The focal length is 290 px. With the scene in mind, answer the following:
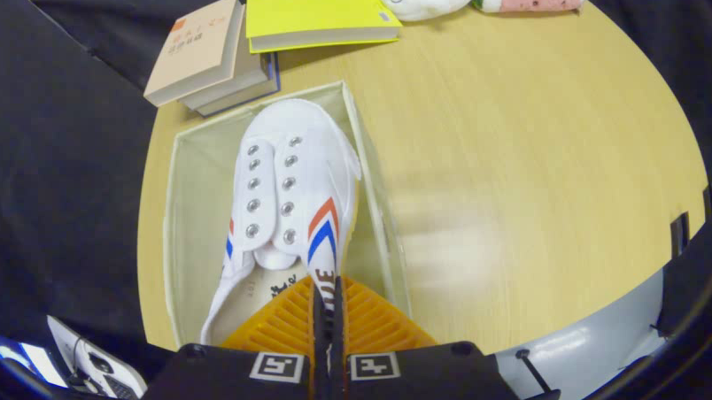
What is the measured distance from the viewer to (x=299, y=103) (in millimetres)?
178

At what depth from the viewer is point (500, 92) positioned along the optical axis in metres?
0.367

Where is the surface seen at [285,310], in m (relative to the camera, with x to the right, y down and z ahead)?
(-0.029, 0.056, 0.113)

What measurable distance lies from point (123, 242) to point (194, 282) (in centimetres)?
70.5

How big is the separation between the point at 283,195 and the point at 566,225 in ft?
1.143

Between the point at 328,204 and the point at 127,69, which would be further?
the point at 127,69

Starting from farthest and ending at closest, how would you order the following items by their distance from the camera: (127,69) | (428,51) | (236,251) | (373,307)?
1. (127,69)
2. (428,51)
3. (236,251)
4. (373,307)

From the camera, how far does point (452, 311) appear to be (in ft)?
0.986

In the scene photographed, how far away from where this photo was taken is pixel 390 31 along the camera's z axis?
1.326 ft

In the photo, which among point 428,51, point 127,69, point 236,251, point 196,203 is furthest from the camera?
point 127,69

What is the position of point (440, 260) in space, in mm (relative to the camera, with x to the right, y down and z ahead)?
(100, 84, 322)

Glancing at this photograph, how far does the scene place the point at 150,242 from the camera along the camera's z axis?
0.406m

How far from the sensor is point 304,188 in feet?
0.507

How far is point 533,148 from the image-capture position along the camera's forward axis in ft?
1.094

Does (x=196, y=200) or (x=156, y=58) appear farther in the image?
(x=156, y=58)

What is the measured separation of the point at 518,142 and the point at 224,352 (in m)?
0.404

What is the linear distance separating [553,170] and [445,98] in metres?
0.202

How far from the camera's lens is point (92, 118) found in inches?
20.76

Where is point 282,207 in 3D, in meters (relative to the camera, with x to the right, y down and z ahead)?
(-0.040, 0.005, 0.154)

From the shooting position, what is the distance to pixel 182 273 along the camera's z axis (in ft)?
0.719

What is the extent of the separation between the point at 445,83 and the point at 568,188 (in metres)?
0.260

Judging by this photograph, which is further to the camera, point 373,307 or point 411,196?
point 411,196

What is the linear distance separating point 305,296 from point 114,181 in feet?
2.848
